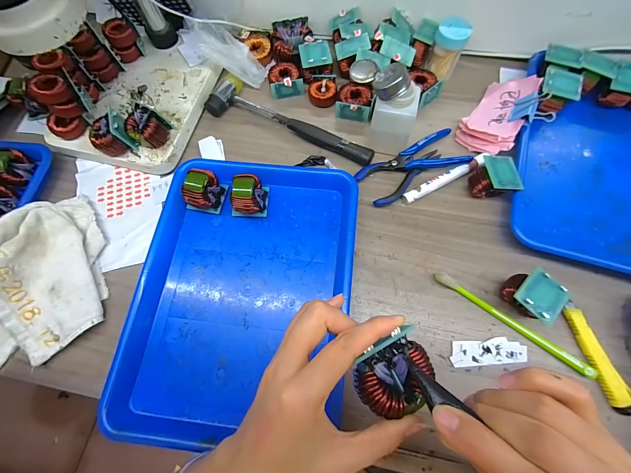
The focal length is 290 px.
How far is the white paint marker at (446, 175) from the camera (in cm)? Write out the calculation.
Opposite edges: (402, 200), (489, 154)
Physical size across the line of sight: about 13.4 cm
Apparent size = sqrt((489 - 402)^2 + (200 - 154)^2) = 98 px
Depth = focal length * physical size / apparent size = 290 * 13.4 / 98 = 39.7 cm
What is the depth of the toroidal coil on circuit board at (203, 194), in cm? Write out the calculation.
Opposite edges: (203, 169), (203, 211)
Physical size across the line of sight: about 5.5 cm
Apparent size = 211 - 169 = 42 px
Depth = focal length * physical size / apparent size = 290 * 5.5 / 42 = 38.0 cm
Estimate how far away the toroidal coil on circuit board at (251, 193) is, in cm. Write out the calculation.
Opposite edges: (248, 174), (248, 216)
Physical size across the line of sight: about 5.5 cm
Apparent size = 216 - 174 = 42 px
Depth = focal length * physical size / apparent size = 290 * 5.5 / 42 = 38.0 cm
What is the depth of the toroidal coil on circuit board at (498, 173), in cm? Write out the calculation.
Opposite edges: (467, 183), (522, 184)
Physical size across the line of sight: about 7.1 cm
Apparent size = sqrt((522 - 467)^2 + (184 - 183)^2) = 55 px
Depth = focal length * physical size / apparent size = 290 * 7.1 / 55 = 37.4 cm
